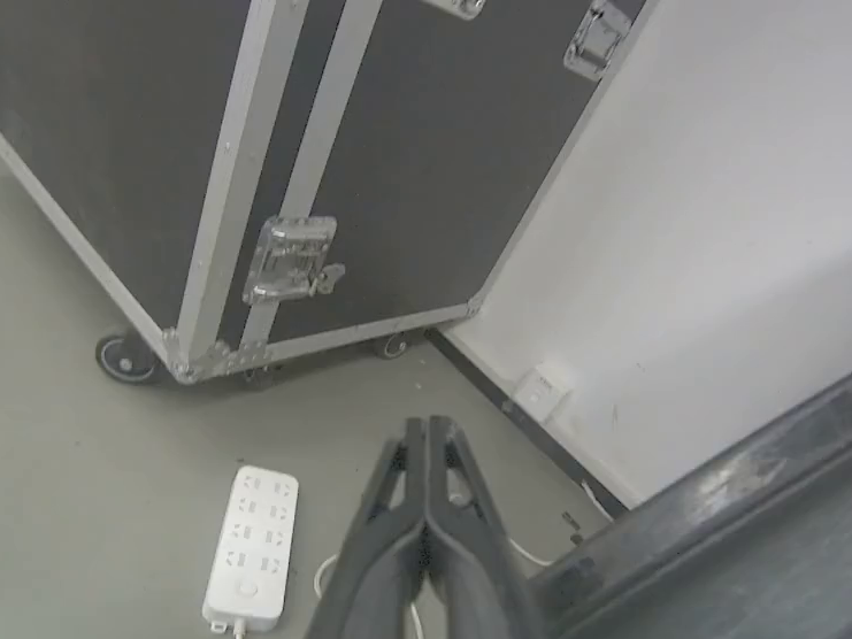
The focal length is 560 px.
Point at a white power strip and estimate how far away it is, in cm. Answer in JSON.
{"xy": [252, 545], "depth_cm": 76.7}
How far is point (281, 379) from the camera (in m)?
1.09
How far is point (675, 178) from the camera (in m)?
1.05
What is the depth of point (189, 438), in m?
0.89
